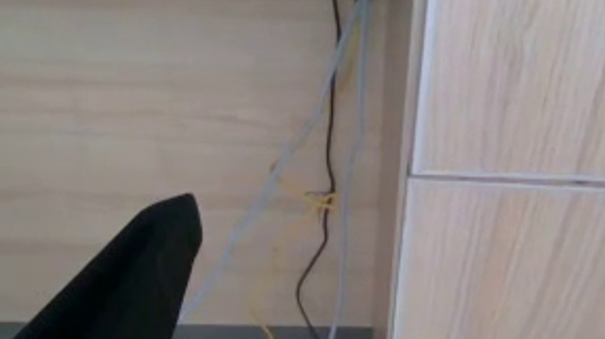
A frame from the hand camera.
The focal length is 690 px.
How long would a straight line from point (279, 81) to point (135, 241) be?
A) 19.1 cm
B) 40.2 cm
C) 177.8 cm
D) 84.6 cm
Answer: D)
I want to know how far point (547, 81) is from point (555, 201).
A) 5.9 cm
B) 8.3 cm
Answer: B)
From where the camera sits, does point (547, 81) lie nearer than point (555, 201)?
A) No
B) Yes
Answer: B)
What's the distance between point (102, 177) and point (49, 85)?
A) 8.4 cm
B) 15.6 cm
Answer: B)
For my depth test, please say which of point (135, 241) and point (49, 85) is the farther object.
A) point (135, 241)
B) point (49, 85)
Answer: B)
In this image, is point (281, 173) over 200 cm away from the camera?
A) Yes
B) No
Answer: B)
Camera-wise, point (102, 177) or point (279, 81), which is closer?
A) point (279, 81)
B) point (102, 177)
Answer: A)
